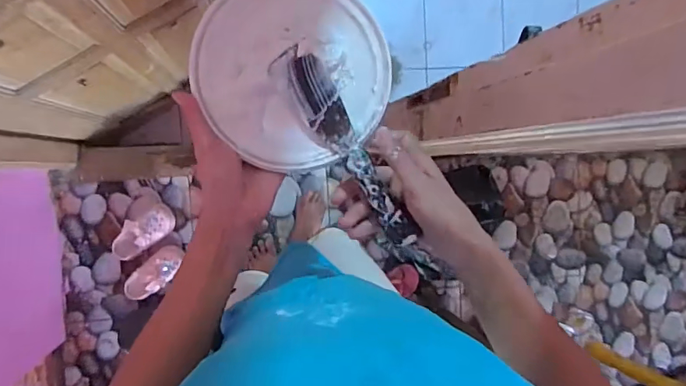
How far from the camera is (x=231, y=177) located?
404 mm

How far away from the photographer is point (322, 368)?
28.6 centimetres

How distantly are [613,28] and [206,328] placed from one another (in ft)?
1.348

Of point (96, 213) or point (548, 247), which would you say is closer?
point (96, 213)

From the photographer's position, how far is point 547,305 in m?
1.574

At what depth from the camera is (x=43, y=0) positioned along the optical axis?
60.5cm

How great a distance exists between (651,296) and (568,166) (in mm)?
537

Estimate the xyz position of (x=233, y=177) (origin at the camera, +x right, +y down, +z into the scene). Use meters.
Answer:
(-0.095, -0.014, 0.405)

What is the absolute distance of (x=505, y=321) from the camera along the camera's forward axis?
0.407 m

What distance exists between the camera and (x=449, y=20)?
1.828 meters

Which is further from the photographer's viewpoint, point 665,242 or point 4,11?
point 665,242

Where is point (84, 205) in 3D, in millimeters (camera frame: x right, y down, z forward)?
(-737, 35, 1299)

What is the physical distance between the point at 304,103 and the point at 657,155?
5.087 ft

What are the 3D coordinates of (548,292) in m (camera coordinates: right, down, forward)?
(0.653, 0.319, 1.545)

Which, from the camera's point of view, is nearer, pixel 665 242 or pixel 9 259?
pixel 9 259

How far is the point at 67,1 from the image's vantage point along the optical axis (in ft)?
2.096

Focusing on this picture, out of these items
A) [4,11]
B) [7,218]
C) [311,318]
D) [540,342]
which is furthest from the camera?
[7,218]

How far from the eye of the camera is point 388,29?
5.438 feet

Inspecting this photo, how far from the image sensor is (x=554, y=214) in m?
1.540

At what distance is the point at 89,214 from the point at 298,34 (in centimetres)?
113.9

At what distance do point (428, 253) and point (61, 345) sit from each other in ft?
4.187

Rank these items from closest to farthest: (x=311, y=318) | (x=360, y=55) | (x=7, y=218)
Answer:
(x=311, y=318)
(x=360, y=55)
(x=7, y=218)

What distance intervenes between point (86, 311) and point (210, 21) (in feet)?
3.916
